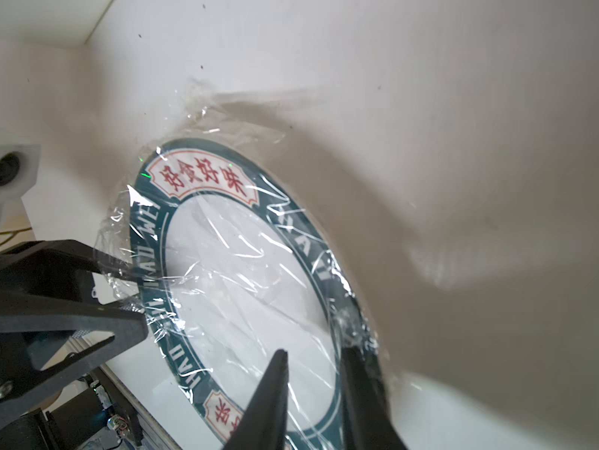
Relative to the gripper, how far over to the left or right is the plastic wrap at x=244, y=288? Use a full sentence.
The lateral shift required before the jaws line up with the plastic wrap is 3.3 cm left.

Robot self-check: advance 4.9 cm in gripper direction; still short of the plastic wrap? True or false?
False

